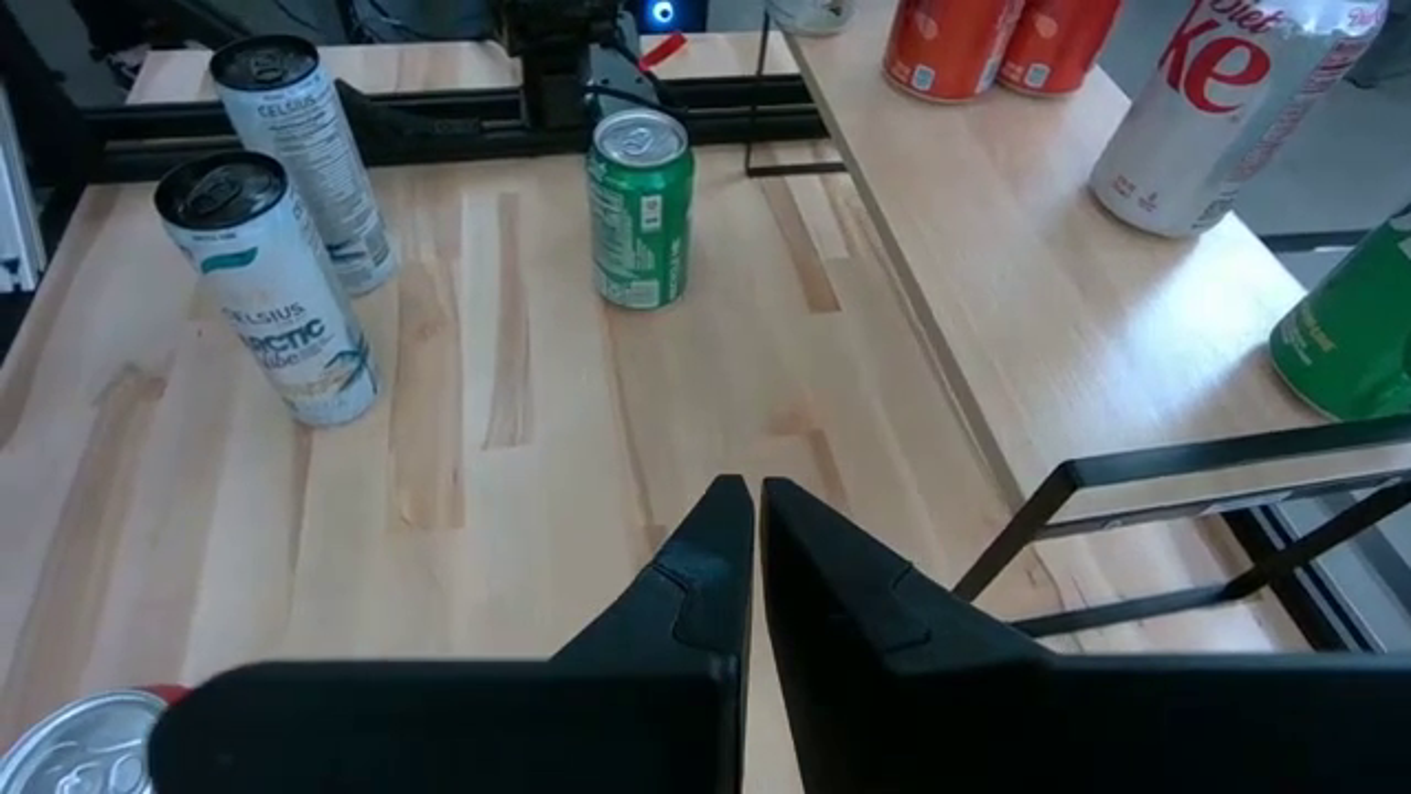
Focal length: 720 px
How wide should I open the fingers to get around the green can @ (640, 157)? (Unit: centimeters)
5.8 cm or so.
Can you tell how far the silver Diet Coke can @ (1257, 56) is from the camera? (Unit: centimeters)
Estimated at 28.2 cm.
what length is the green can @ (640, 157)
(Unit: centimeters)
It's about 12.4 cm long.
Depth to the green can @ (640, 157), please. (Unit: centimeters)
Approximately 40.8 cm.
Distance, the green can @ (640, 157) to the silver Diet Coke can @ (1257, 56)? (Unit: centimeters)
Best guess: 28.6 cm.
